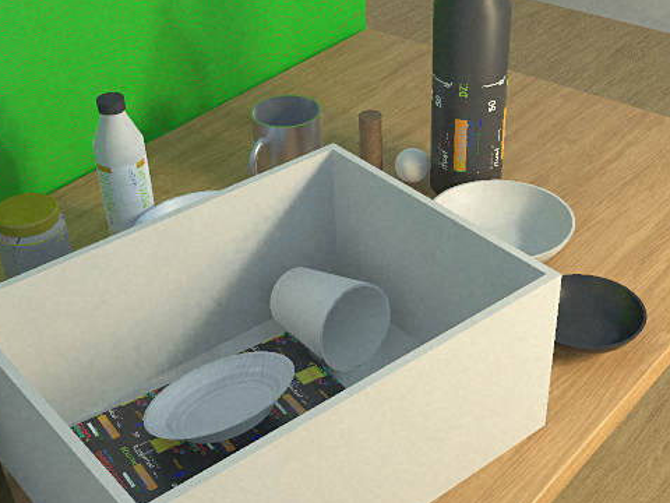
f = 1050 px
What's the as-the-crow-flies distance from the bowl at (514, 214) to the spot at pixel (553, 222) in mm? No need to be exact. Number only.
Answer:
52
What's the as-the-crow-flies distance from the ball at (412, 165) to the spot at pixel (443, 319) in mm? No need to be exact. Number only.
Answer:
330
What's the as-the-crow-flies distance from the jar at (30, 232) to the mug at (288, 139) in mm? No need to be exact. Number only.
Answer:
329
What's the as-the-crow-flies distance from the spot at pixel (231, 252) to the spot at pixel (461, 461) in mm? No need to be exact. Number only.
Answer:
303
